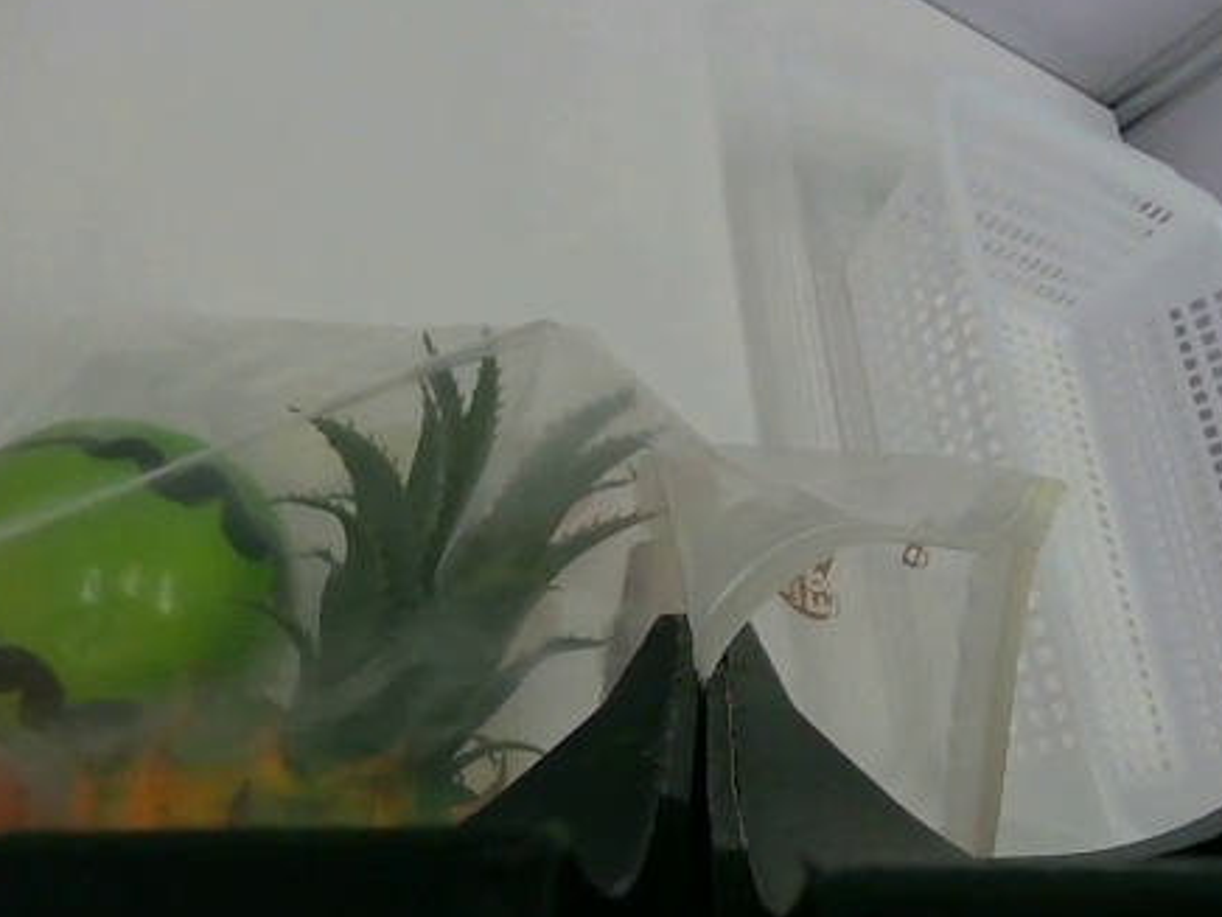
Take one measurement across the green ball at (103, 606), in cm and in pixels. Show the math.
Physical span ≈ 8.2 cm
Opposite edges: (54, 426), (132, 710)
Span in pixels = sqrt((132 - 54)^2 + (710 - 426)^2) = 295 px
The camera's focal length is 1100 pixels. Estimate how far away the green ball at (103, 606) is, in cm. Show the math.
Depth = focal length * physical span / span in pixels = 1100 * 8.2 / 295 = 30.6 cm
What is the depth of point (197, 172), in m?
0.365
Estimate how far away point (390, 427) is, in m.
0.374
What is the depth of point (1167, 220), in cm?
59.9
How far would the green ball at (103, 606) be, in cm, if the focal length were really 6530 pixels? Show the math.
Depth = focal length * physical span / span in pixels = 6530 * 8.2 / 295 = 181.5 cm
